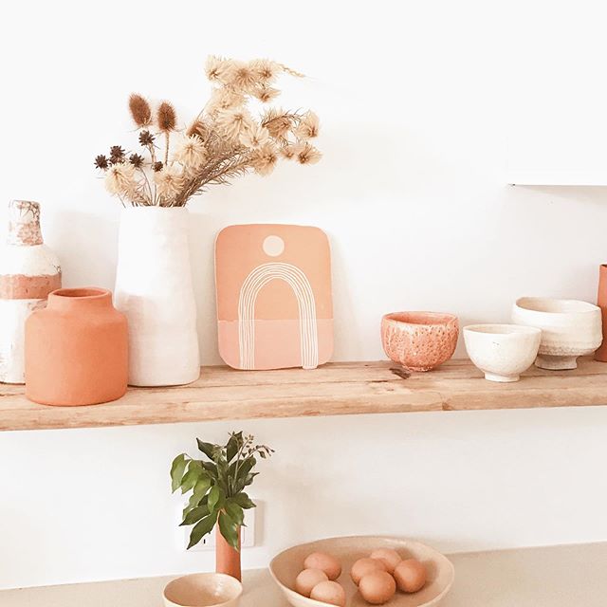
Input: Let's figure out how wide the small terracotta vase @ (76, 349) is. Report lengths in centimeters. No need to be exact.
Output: approximately 16cm
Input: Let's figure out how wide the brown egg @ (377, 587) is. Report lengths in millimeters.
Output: approximately 50mm
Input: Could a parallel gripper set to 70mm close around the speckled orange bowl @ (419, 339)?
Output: no
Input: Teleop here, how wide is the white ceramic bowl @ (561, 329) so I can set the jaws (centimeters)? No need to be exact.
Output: approximately 14cm
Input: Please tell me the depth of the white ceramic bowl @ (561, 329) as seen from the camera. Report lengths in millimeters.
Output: approximately 1809mm
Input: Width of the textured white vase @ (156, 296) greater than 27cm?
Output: no
